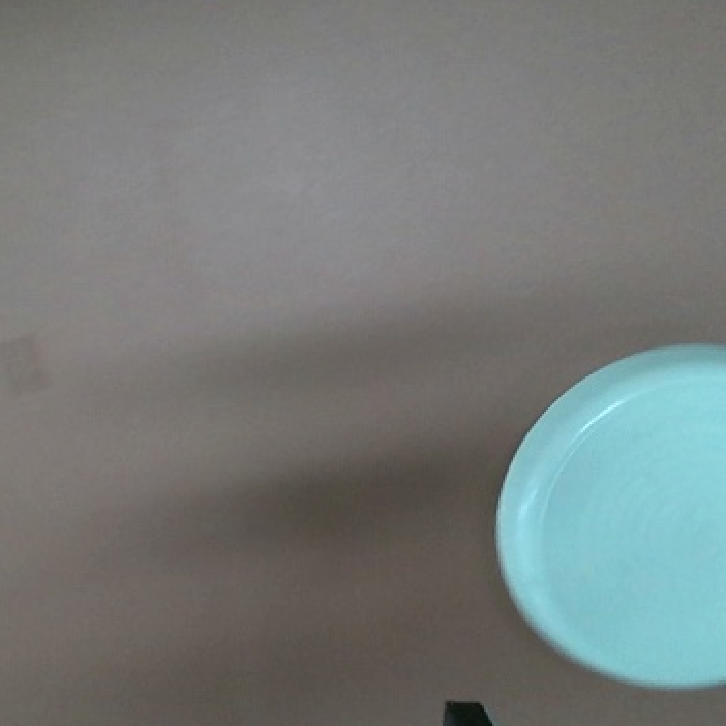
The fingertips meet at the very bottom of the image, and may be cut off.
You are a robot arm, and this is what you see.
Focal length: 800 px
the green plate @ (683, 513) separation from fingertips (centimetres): 34
